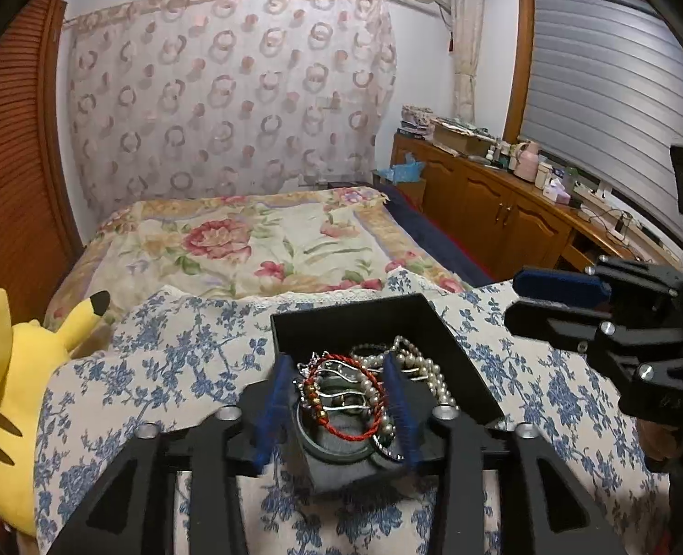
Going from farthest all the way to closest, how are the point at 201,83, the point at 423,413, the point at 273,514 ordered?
the point at 201,83
the point at 273,514
the point at 423,413

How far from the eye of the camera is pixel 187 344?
0.476 m

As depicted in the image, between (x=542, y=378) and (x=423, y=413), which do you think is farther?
(x=542, y=378)

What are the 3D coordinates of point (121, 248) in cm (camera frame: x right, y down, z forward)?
(-76.6, -11.1, 76.3)

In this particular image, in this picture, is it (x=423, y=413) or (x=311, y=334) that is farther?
(x=311, y=334)

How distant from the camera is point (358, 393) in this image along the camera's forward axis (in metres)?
0.195

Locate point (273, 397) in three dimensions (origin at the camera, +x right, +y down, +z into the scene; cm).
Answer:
(-2.3, 4.0, 8.7)

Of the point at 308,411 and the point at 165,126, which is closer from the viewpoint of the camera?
the point at 308,411

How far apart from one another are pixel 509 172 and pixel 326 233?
1.267m

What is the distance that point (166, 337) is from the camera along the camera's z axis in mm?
468

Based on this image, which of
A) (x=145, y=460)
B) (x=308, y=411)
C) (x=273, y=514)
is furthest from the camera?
(x=308, y=411)

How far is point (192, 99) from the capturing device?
1.333 meters

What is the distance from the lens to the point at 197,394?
194mm

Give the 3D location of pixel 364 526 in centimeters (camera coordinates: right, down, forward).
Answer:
(1.6, 16.0, 12.8)

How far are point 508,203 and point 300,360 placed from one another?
144.4 centimetres

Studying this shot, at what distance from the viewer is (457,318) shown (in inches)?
11.74

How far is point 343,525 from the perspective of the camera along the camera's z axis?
0.128m

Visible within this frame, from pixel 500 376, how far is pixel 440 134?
1792 millimetres

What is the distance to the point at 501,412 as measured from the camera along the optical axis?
0.146 metres

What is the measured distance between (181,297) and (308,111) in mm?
1632

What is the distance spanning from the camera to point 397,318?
0.237 m

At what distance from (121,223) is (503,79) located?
2.372m

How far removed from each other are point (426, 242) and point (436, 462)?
1.038 m
